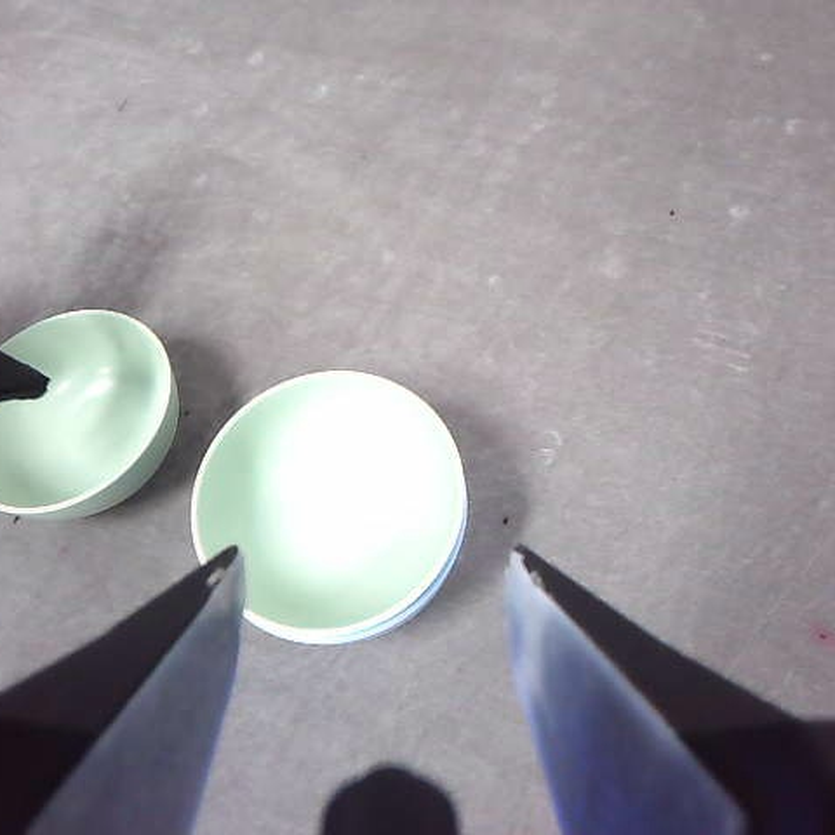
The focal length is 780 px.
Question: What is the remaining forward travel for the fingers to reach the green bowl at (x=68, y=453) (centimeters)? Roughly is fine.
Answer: About 34 centimetres.

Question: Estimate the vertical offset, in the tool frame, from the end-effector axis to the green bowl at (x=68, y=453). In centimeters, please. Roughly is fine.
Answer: Shift 13 centimetres down.

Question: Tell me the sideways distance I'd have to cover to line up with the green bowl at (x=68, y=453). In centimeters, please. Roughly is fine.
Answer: Approximately 20 centimetres to the left.

